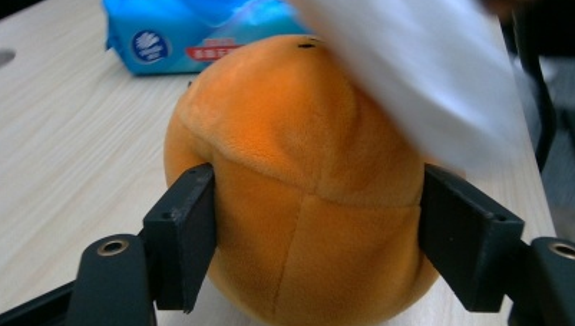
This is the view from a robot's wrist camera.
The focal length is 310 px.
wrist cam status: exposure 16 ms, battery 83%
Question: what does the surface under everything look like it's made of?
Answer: Light wood or wood-look laminate

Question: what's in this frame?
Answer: A black two-jaw gripper is around a round orange plush on a pale wood-grain table, with a blurry white sheet in front and a blue packet behind.

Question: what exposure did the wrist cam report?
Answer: The wrist cam reported an exposure of 16 ms.

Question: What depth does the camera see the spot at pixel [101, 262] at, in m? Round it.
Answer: 0.06

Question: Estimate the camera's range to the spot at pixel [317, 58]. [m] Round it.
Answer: 0.08

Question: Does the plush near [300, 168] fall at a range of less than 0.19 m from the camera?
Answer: yes

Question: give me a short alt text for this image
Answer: Gripper around a round orange plush

